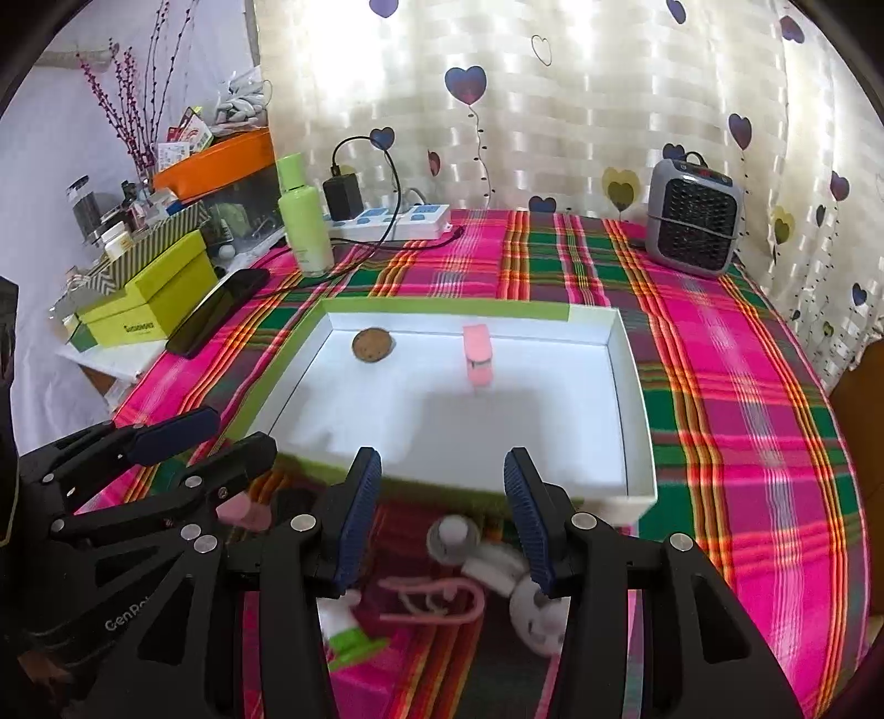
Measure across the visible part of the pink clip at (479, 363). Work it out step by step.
Real size ≈ 4.3 cm
Edge pixels: (475, 325), (482, 385)
Size in the image = √((482 − 475)² + (385 − 325)²) = 60 px
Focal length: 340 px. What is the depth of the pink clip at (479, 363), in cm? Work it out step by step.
Depth = focal length × real size ÷ size in the image = 340 × 4.3 ÷ 60 = 24.4 cm
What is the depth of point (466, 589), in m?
0.128
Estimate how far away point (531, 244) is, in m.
0.387
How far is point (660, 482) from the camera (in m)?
0.162
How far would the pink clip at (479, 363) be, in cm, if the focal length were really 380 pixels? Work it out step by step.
Depth = focal length × real size ÷ size in the image = 380 × 4.3 ÷ 60 = 27.2 cm
